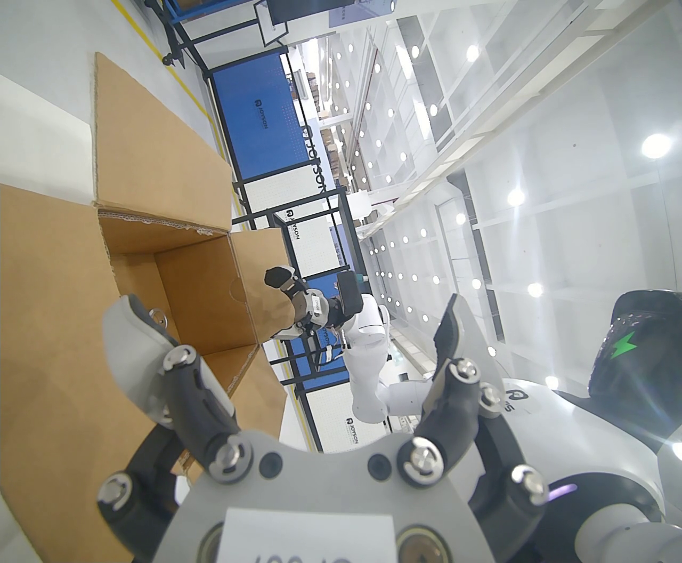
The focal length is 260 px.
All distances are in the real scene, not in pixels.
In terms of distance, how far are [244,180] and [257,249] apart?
297.8 cm

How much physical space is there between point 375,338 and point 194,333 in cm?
37.0

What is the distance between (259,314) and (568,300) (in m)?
5.356

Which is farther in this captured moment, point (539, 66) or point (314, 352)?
point (539, 66)

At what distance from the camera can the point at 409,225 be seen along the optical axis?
6.598 m

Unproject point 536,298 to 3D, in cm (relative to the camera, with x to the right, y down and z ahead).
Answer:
(364.8, 21.0, 427.6)

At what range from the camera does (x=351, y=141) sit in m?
6.193

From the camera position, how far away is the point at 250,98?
9.815ft

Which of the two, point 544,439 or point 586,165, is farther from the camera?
point 586,165

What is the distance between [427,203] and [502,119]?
2236 millimetres

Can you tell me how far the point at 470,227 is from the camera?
5.292 metres

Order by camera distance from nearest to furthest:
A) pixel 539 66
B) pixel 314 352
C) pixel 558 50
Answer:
pixel 314 352
pixel 558 50
pixel 539 66

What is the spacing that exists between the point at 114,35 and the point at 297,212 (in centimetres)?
209.2

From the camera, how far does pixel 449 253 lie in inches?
231.45

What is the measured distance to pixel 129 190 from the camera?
0.701 ft

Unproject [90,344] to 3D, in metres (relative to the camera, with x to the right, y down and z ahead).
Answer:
(-0.146, 0.036, 0.151)

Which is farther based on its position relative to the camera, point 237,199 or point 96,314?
point 237,199

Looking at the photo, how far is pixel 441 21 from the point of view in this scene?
12.291ft

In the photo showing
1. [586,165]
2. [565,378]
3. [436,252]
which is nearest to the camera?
[586,165]

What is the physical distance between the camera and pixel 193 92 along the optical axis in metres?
2.486

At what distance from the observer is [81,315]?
15.0 centimetres

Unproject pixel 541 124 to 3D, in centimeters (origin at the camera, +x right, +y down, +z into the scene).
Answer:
(346.4, -259.9, 383.4)

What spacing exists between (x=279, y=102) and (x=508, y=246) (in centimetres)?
447.7
